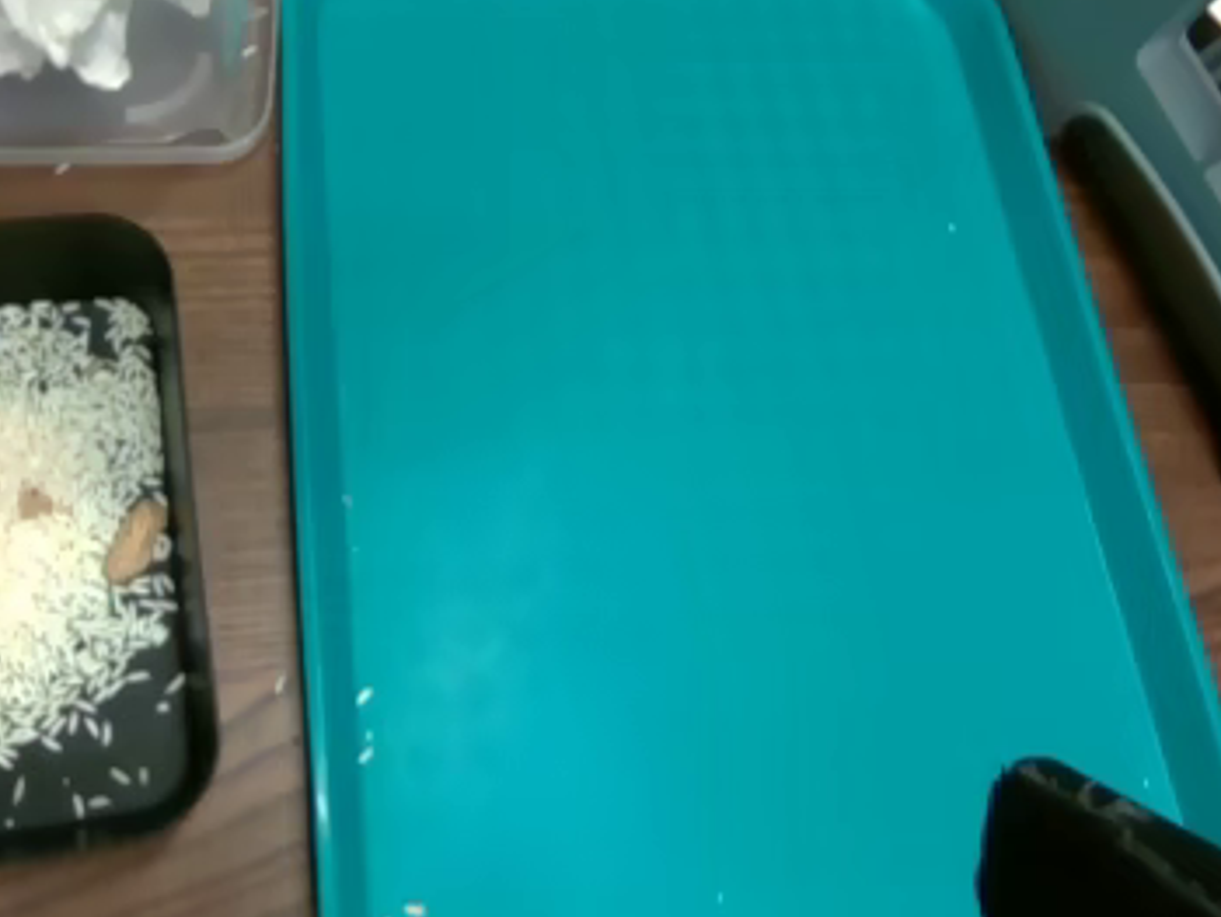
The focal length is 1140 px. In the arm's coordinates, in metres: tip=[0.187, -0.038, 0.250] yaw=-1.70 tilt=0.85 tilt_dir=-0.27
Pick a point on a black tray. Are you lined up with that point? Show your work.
Black tray: at (130, 277)
Spot straight below the gripper: (297, 842)
Gap right in the image ≈ -0.066 m
Gap up in the image ≈ 0.173 m
Image right, in the arm's axes = (cos(yaw), sin(yaw)) = (cos(-1.70), sin(-1.70)) = (-0.129, -0.992)
Image up, in the arm's axes = (-sin(yaw), cos(yaw)) = (0.992, -0.129)
Move = gap right × image right + gap up × image up = -0.066 × (-0.129, -0.992) + 0.173 × (0.992, -0.129) = (0.180, 0.043) m
New position = tip + move = (0.187, -0.038) + (0.180, 0.043) = (0.367, 0.005) m
Distance to move = √(0.180² + 0.043²) = 0.185 m
Lined up (within 0.02 m)? 0.185 ≥ 0.02, so no
